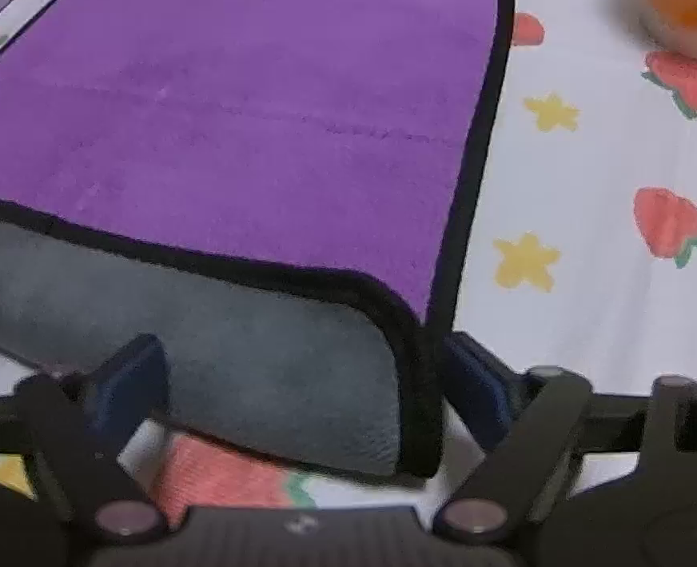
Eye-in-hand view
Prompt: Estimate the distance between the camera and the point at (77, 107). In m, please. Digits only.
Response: 0.25

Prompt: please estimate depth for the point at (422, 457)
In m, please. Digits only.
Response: 0.14

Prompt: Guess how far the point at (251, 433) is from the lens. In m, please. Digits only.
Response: 0.16

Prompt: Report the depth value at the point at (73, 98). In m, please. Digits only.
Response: 0.26

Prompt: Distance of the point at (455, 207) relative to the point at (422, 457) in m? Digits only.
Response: 0.10

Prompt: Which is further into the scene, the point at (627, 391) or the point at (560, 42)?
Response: point at (560, 42)

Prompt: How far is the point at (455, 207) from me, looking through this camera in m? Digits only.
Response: 0.21

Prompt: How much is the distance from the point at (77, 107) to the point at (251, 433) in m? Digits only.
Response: 0.19

